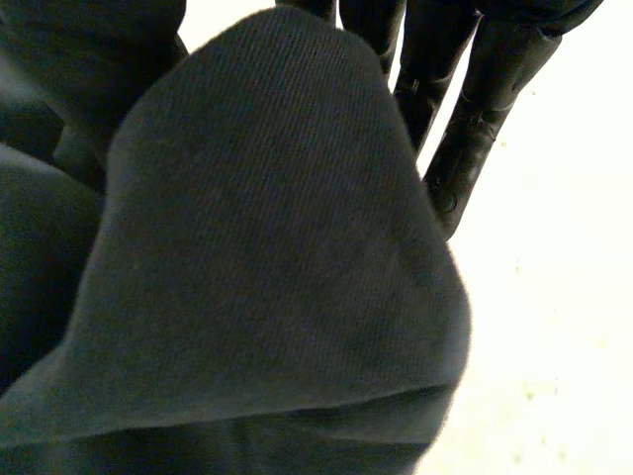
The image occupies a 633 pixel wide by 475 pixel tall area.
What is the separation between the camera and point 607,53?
0.699m

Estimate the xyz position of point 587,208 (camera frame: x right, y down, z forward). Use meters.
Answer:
(0.403, -0.038, 0.565)

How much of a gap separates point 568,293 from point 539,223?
10.4cm

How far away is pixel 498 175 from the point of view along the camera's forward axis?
58.1cm

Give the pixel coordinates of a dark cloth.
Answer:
(268, 257)

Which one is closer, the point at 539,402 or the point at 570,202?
the point at 539,402

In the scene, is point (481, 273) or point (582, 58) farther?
point (582, 58)

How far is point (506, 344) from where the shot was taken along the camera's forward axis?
18.87 inches

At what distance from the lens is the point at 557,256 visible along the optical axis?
1.745 feet

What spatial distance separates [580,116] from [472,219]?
0.290 metres

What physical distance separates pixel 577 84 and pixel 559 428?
21.94 inches

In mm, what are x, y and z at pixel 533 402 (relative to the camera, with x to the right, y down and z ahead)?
(259, 198, 454)

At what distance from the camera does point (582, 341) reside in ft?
1.592

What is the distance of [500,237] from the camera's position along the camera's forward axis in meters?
0.539

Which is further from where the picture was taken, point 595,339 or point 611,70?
point 611,70

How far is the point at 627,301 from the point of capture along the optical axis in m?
0.510

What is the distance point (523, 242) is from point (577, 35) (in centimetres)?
46.1

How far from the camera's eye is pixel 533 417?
0.447 meters
